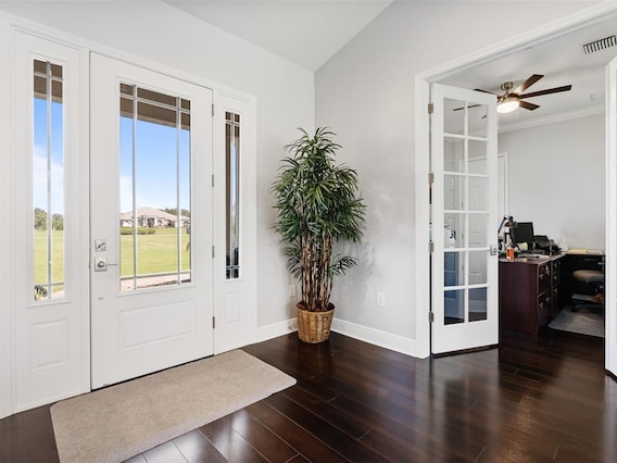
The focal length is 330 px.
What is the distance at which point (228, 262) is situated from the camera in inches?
123

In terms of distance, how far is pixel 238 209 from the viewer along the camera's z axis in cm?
320

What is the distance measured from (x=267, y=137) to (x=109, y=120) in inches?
55.5

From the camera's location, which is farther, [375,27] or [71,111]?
[375,27]

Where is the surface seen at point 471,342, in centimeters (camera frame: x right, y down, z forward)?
(151, 102, 294)

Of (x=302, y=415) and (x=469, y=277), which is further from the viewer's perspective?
(x=469, y=277)

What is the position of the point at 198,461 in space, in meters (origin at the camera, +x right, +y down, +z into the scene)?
(-0.54, 1.13, 1.62)

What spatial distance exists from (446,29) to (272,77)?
1.71 metres

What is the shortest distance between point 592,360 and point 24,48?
476 cm

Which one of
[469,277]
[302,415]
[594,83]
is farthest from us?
[594,83]

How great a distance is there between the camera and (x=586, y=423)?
70.9 inches

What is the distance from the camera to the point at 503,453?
1586 mm

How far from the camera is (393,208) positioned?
305 cm

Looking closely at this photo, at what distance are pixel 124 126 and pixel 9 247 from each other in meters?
1.11

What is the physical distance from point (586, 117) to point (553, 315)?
2.98m

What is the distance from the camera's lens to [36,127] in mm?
2182

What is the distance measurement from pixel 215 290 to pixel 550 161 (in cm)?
521

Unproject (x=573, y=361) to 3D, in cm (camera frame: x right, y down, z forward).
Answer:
(220, 108, 263)

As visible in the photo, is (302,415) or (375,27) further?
(375,27)

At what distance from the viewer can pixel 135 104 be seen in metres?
2.61

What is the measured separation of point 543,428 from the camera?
5.81ft

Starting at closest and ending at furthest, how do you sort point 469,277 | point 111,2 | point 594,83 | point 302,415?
point 302,415
point 111,2
point 469,277
point 594,83

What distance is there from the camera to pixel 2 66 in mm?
2042
